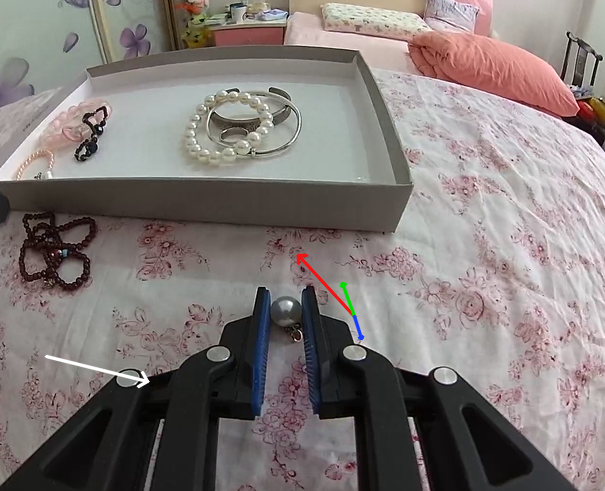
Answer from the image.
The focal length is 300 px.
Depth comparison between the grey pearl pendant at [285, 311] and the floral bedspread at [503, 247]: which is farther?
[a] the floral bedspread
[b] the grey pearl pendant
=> a
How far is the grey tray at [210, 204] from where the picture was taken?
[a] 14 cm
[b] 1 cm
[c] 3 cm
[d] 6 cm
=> a
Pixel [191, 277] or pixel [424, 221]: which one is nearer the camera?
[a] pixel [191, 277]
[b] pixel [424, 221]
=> a
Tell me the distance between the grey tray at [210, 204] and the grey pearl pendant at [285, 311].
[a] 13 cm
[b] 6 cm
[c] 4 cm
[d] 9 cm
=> b
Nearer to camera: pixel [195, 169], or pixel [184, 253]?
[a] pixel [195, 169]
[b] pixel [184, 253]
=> b
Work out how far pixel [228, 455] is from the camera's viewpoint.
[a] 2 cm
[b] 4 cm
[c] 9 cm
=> c
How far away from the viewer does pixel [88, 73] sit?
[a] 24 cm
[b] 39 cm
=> a
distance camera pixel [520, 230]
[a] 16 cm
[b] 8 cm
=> a
